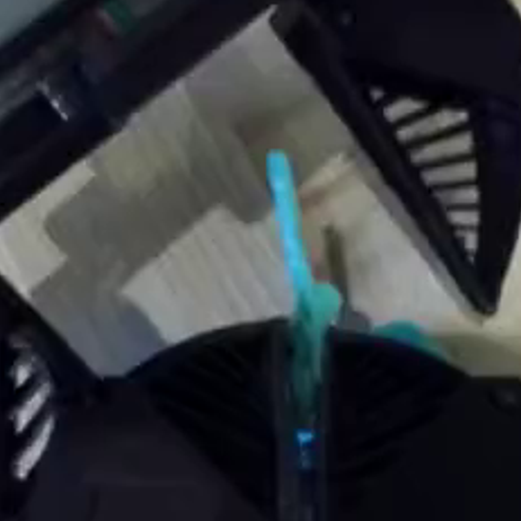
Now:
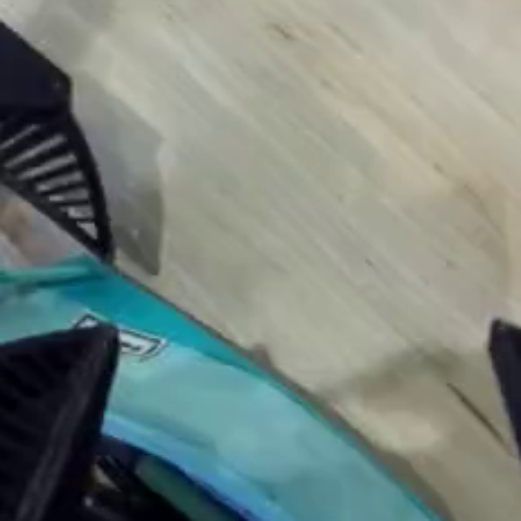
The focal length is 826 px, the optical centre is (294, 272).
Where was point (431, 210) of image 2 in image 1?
out of view
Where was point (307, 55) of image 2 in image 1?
out of view
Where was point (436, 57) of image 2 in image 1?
out of view
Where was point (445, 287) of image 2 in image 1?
out of view
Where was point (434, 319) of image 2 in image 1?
out of view
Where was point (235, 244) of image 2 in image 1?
out of view
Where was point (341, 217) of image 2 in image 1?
out of view
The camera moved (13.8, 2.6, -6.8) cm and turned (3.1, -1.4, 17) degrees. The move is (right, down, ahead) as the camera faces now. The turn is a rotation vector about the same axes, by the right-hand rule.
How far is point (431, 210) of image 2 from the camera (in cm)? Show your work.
Same point in image 1: out of view, so can't triangulate
Depth by eye ≈ 33.2 cm
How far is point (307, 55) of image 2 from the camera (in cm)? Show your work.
Same point in image 1: out of view, so can't triangulate
Depth by eye ≈ 34.8 cm
